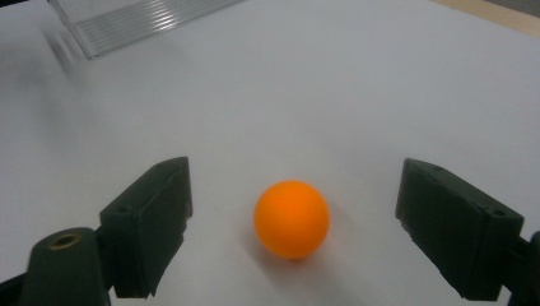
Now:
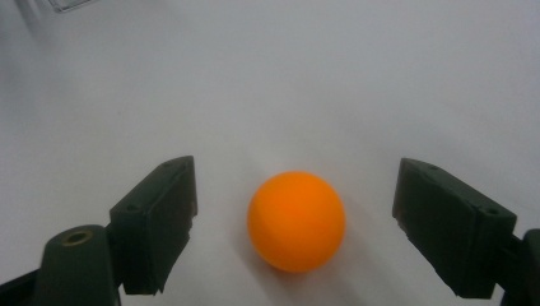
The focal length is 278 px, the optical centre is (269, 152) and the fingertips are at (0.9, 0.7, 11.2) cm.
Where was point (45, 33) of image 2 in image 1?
[78, 76]
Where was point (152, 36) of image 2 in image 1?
[168, 76]
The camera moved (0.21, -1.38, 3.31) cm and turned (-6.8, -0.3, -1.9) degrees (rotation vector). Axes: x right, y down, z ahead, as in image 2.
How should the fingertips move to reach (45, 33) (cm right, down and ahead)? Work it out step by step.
Same point in image 1: (78, 76)
Lens distortion: small
Corrected for the turn = (78, 76) rotated by (6.8, 0.3, 1.9) degrees = (75, 33)
Parallax in x = 75 − 45 = 30 px
Pixels from centre = 75 − 269 = -194 px
Depth = (focal length × move right − pixels from centre × move ahead) / parallax = (278 × 0.21 − (-194) × 3.31) / 30 = (58.38 − (-642.14)) / 30 = 700.52 / 30 = 23.4 cm
Right of the camera ≈ -19.1 cm
Down from the camera ≈ -10.1 cm
Offset = (right, down, depth) − fingertips = (-19.1, -10.1, 23.4) − (0.9, 0.7, 11.2) = (-20.0, -10.8, 12.2) cm
Would the fingertips close on that exact spot? no
